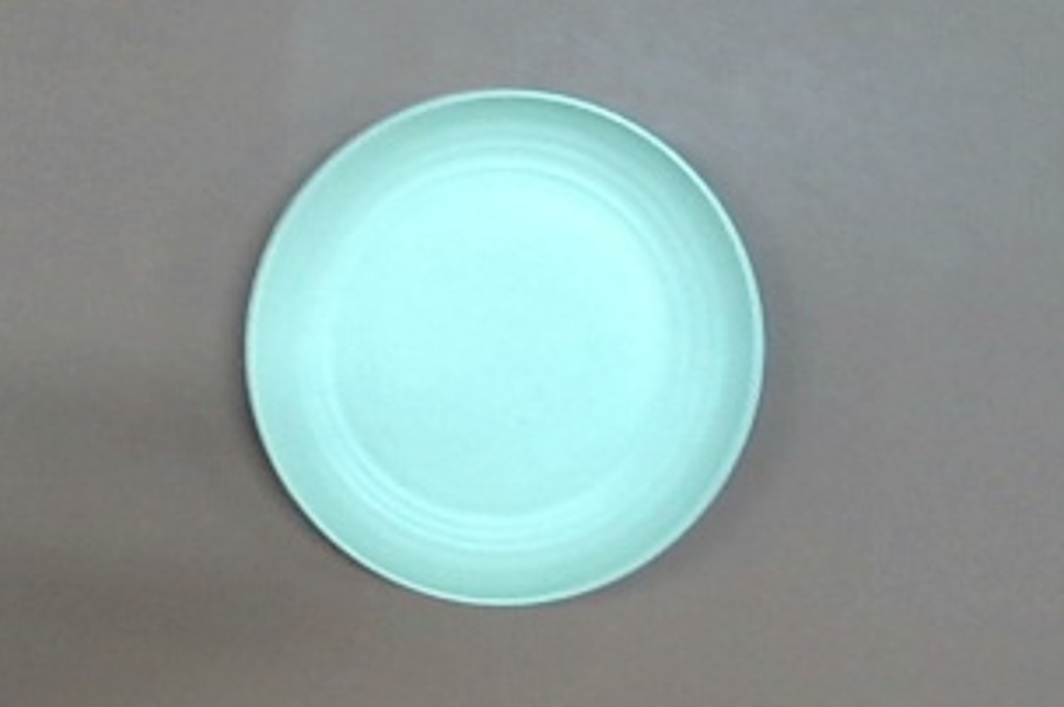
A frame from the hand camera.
**Question:** For my lab report, what is the width of the green plate at pixel column 509, row 302, in meters? Leave out the unit.
**Answer:** 0.226

**Question:** What is the distance between the camera and the green plate at pixel column 509, row 302, in meters? Leave out the unit.
**Answer:** 0.605

